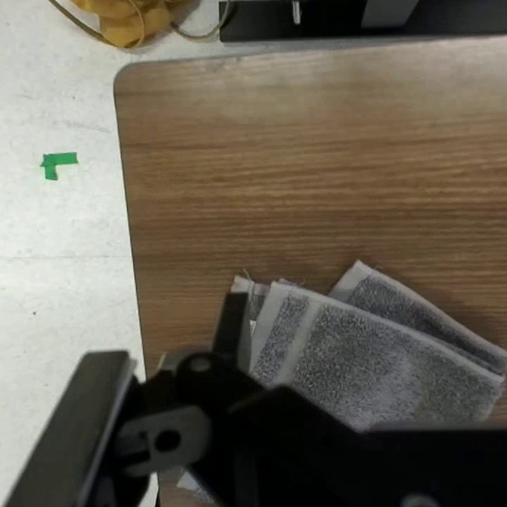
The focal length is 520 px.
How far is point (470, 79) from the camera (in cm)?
34.1
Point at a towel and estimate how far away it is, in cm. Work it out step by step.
Position in the image: (374, 351)
Edge pixels: (234, 284), (491, 410)
Size in pixels = √((491 - 234)² + (410 - 284)²) = 286 px
Physical size ≈ 20.8 cm
Distance from the camera = focal length · physical size / size in pixels = 520 · 20.8 / 286 = 37.8 cm
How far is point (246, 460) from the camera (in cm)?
9.5
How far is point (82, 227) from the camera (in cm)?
106.7
